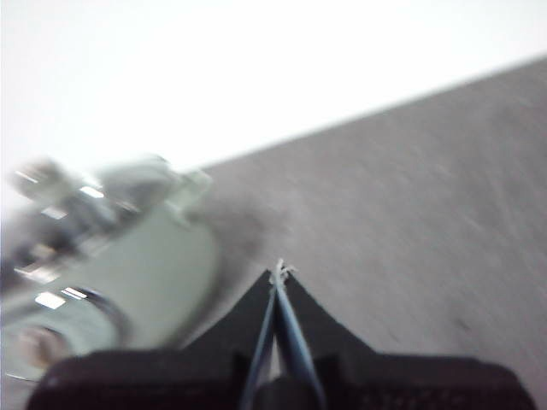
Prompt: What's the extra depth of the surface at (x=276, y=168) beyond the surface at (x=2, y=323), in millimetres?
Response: 372 millimeters

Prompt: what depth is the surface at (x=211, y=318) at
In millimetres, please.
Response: 396 millimeters

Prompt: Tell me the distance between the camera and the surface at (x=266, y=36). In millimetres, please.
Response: 676 millimeters

